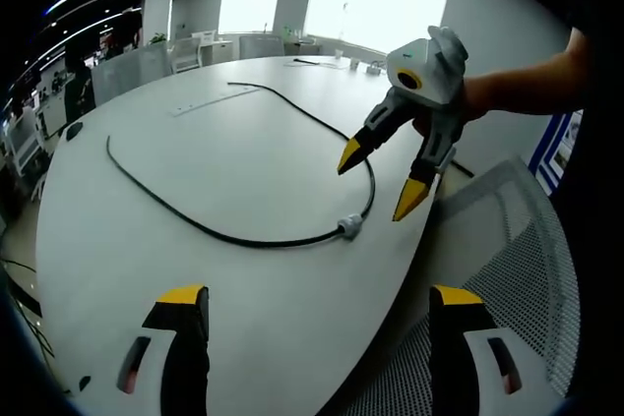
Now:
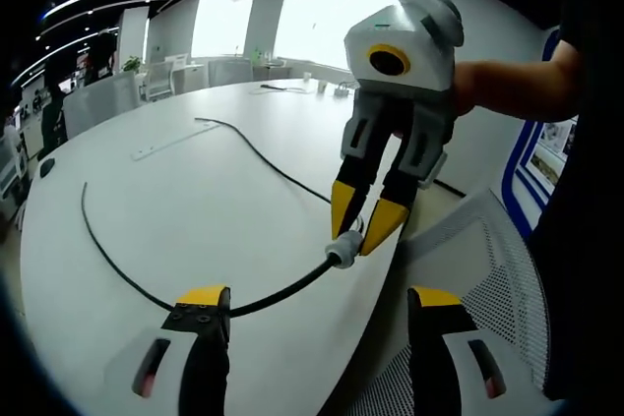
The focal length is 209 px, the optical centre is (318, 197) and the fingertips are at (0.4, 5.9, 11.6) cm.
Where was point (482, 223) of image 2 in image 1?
[513, 185]
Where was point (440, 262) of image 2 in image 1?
[472, 222]
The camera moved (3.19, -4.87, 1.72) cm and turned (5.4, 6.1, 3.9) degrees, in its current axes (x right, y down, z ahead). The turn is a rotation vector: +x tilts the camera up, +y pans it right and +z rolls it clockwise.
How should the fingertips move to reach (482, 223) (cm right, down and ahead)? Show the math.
In image 1: (513, 185)
Lens distortion: too large to triangulate
Depth ≈ 21.6 cm
Right of the camera ≈ 22.1 cm
Down from the camera ≈ 3.6 cm
From the fingertips = (right, down, depth) − fingertips = (22.1, 3.6, 21.6) − (0.4, 5.9, 11.6) = (21.7, -2.3, 10.0) cm
Would closing now pinch that exact spot? no
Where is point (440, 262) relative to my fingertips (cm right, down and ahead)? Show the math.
In image 1: (472, 222)
Lens distortion: too large to triangulate
Depth ≈ 25.8 cm
Right of the camera ≈ 17.9 cm
Down from the camera ≈ 9.5 cm
From the fingertips = (right, down, depth) − fingertips = (17.9, 9.5, 25.8) − (0.4, 5.9, 11.6) = (17.5, 3.6, 14.2) cm
Would closing now pinch that exact spot? no
